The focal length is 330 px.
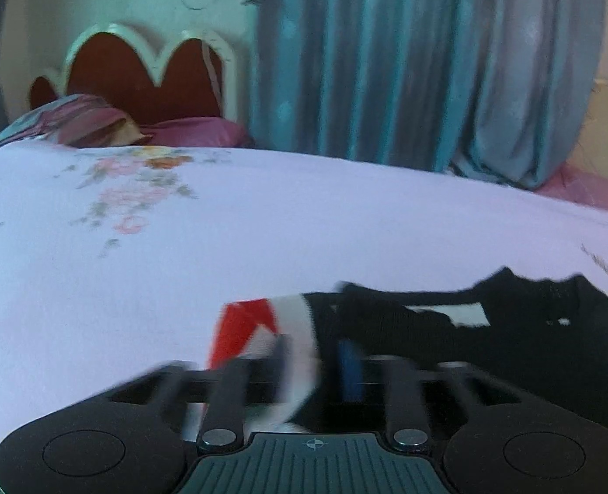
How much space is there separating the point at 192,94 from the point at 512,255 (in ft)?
4.697

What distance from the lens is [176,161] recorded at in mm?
359

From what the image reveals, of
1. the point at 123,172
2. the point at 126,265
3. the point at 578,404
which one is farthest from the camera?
the point at 123,172

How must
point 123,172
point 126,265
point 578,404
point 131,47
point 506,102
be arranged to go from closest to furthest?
point 578,404, point 126,265, point 123,172, point 506,102, point 131,47

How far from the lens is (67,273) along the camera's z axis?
0.692 ft

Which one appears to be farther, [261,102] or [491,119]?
[261,102]

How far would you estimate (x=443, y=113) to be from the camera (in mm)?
1171

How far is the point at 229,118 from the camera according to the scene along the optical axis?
1.353 m

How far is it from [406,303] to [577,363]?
137 millimetres

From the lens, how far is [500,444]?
0.049 m

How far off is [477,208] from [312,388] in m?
0.272

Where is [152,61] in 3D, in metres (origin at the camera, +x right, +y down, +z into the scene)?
(-0.697, -0.856, 1.209)

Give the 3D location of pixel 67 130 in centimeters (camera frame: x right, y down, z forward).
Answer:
(-84.2, -42.7, 88.3)

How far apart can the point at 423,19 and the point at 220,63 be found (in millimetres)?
847

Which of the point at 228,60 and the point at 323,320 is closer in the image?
the point at 323,320

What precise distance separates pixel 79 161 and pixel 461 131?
1291 millimetres

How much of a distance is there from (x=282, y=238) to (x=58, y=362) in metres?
0.188

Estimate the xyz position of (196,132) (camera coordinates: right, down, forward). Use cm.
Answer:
(-44.8, -48.0, 125.5)

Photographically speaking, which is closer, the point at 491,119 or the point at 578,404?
the point at 578,404

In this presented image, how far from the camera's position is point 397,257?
242 millimetres

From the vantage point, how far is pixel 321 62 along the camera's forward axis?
1154 mm

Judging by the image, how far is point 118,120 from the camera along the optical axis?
112.7 cm

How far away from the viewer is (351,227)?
0.885 ft
